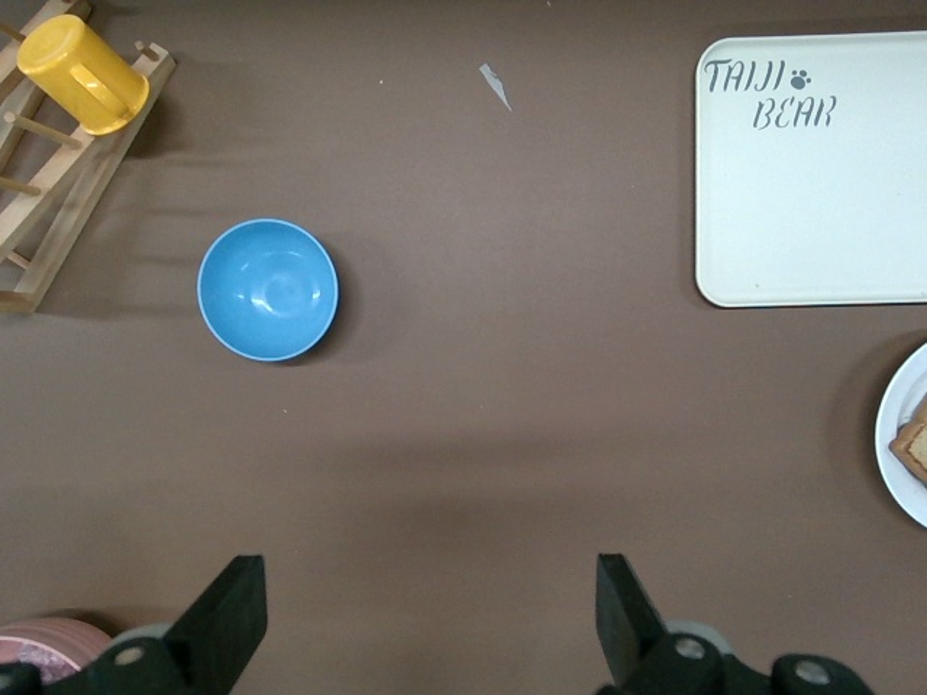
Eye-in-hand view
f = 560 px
the bowl located at [268, 281] est. width - 0.13 m.
